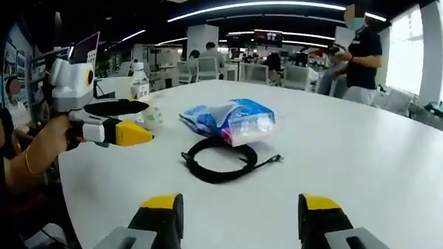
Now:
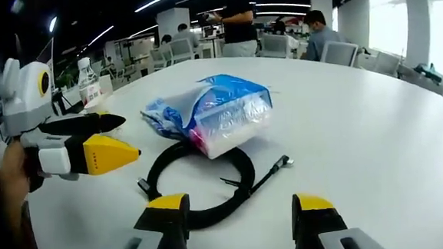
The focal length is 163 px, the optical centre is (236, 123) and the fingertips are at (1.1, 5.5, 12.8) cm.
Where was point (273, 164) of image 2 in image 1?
[270, 158]
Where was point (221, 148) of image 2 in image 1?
[239, 141]
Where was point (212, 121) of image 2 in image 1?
[237, 125]
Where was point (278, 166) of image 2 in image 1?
[272, 159]
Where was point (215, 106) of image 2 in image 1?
[240, 116]
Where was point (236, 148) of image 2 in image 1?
[246, 145]
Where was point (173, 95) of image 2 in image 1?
[212, 106]
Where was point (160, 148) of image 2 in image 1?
[194, 140]
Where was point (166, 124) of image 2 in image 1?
[200, 126]
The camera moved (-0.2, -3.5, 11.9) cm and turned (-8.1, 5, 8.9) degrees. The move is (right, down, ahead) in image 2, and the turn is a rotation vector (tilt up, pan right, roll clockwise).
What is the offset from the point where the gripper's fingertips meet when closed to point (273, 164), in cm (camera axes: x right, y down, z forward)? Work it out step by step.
Same point in image 1: (270, 158)
Lens distortion: small
Corrected for the turn = (270, 158) rotated by (8.1, -5, -8.9) degrees = (258, 130)
Parallax in y = 130 - 164 = -34 px
Pixels from centre = 130 - 123 = 7 px
Depth = (focal length * move down - pixels from centre * move ahead) / parallax = (163 * (-3.5) - 7 * 11.9) / (-34) = (-570.5 - 83.3) / (-34) = -653.8 / (-34) = 19.2 cm
Right of the camera ≈ 4.5 cm
Down from the camera ≈ 5.0 cm
From the fingertips = (right, down, depth) - fingertips = (4.5, 5.0, 19.2) - (1.1, 5.5, 12.8) = (3.4, -0.5, 6.4) cm
Would the fingertips close on that exact spot? no
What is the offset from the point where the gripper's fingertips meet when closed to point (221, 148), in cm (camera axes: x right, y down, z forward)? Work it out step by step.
Same point in image 1: (239, 141)
Lens distortion: small
Corrected for the turn = (239, 141) rotated by (8.1, -5, -8.9) degrees = (226, 118)
Parallax in y = 118 - 148 = -30 px
Pixels from centre = 118 - 123 = -5 px
Depth = (focal length * move down - pixels from centre * move ahead) / parallax = (163 * (-3.5) - (-5) * 11.9) / (-30) = (-570.5 - (-59.5)) / (-30) = -511 / (-30) = 17.0 cm
Right of the camera = (x - centre x) * depth / focal length = (221 - 236) * 17.0 / 163 = -1.6 cm
Down from the camera = (y - centre y) * depth / focal length = (148 - 123) * 17.0 / 163 = 2.6 cm
From the fingertips = (right, down, depth) - fingertips = (-1.6, 2.6, 17.0) - (1.1, 5.5, 12.8) = (-2.7, -2.9, 4.2) cm
Would the fingertips close on that exact spot? no
